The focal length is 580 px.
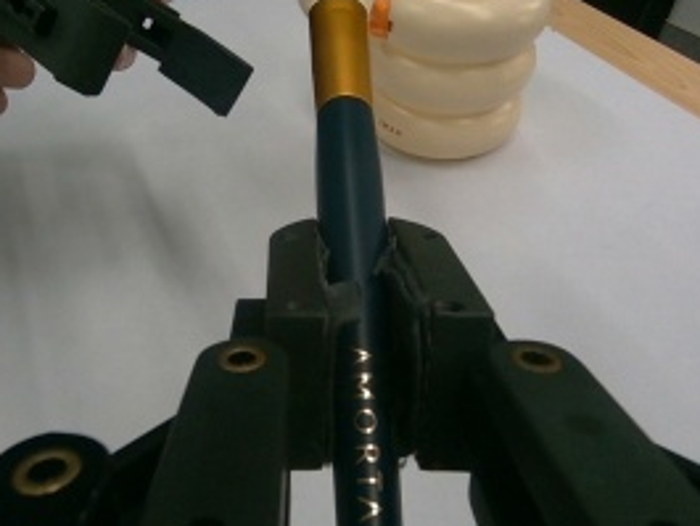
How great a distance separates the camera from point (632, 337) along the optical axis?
0.280 m

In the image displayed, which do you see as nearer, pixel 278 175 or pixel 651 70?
pixel 278 175

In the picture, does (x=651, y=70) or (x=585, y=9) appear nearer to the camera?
(x=651, y=70)

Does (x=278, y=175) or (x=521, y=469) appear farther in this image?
(x=278, y=175)

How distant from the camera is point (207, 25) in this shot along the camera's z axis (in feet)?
1.567

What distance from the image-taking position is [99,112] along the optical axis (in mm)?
389

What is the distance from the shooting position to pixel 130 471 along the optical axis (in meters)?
0.063

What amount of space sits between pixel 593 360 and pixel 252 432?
0.244 m

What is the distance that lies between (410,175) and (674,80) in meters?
0.276

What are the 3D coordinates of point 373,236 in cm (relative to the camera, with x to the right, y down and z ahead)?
(0.4, -0.4, 9.5)

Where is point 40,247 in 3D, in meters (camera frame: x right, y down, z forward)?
(-0.170, -0.009, 0.302)

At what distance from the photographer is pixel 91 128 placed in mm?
377

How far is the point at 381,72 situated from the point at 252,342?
28.9cm

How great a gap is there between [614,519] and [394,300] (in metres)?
0.044

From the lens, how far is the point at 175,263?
29.9 cm

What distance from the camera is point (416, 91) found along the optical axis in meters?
0.327

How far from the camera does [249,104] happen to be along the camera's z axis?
400 mm
